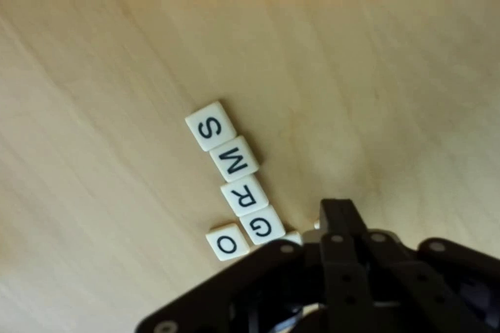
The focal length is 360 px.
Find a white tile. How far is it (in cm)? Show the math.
Position in the image: (209, 123)
Opposite edges: (201, 108), (220, 144)
Size in the image = √((220 − 201)² + (144 − 108)²) = 41 px
Physical size ≈ 1.8 cm
Depth = focal length × physical size / size in the image = 360 × 1.8 / 41 = 15.8 cm
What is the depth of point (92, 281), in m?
0.232
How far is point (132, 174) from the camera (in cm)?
19.1
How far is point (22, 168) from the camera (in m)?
0.203
